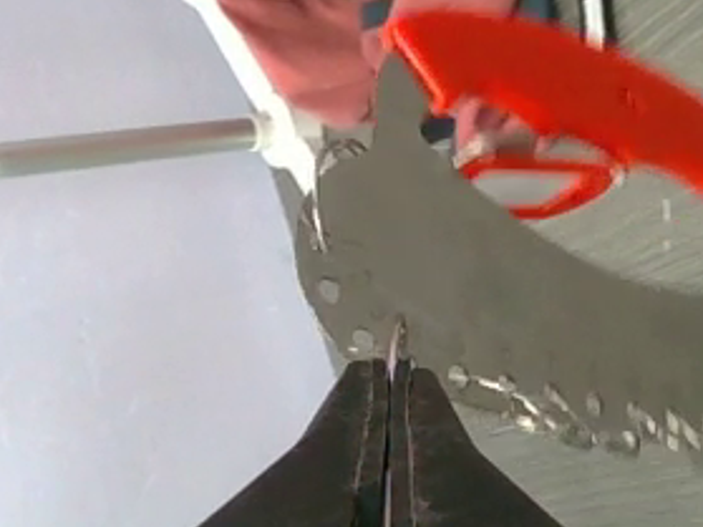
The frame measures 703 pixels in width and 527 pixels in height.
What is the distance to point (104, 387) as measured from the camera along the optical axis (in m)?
0.79

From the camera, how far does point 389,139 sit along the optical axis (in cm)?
17.8

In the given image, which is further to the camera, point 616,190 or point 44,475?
point 44,475

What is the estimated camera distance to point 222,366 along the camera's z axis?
834 mm

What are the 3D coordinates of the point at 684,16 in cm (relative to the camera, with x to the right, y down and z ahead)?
(14.8, -10.9, 43.1)

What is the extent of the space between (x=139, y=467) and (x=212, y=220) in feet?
0.72

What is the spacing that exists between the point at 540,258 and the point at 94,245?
682 millimetres

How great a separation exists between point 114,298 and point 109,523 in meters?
0.18

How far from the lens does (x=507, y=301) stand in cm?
17.4

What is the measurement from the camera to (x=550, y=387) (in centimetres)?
17.2

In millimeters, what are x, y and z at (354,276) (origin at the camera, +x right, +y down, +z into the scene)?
(1, 2, 163)

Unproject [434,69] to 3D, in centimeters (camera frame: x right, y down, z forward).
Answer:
(1.6, -3.7, 18.7)

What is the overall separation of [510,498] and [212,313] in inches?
30.01

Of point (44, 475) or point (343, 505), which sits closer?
point (343, 505)

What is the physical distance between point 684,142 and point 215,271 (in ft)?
2.19

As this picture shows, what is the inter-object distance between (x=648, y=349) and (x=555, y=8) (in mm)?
347

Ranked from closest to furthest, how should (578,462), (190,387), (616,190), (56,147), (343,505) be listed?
(343,505) → (616,190) → (578,462) → (56,147) → (190,387)

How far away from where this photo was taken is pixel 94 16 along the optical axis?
87.0 cm

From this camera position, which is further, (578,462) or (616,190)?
(578,462)

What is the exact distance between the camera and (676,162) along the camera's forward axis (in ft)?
0.70

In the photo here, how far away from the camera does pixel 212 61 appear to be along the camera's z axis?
90.5 cm

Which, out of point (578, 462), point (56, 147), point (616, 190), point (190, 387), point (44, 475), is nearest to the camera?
point (616, 190)

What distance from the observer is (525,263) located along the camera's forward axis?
7.05 inches
